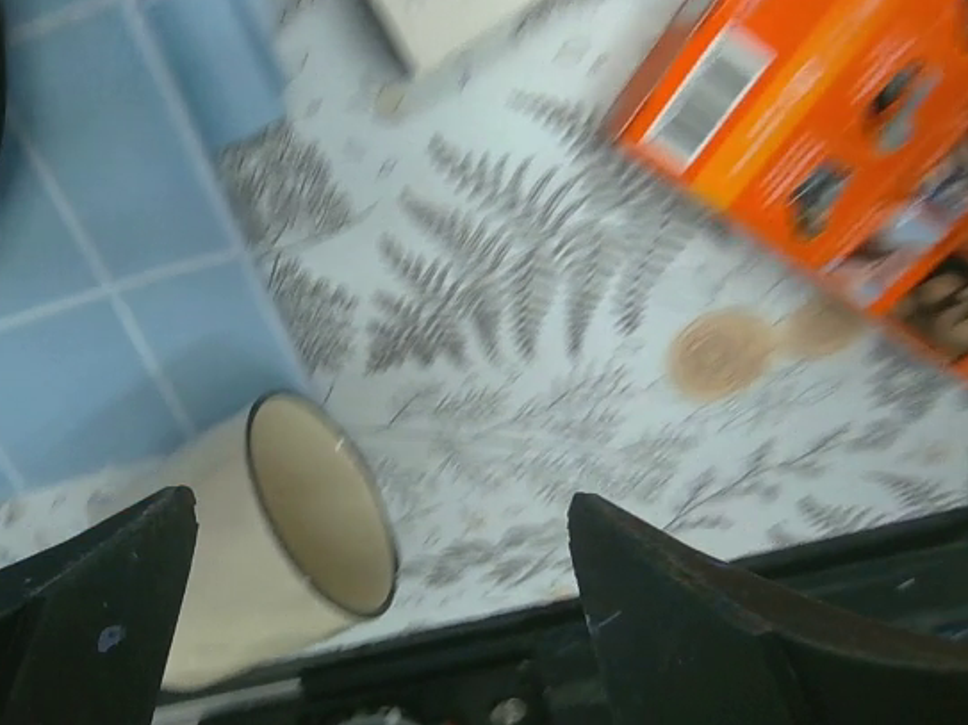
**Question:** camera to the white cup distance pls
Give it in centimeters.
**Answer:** 24.6

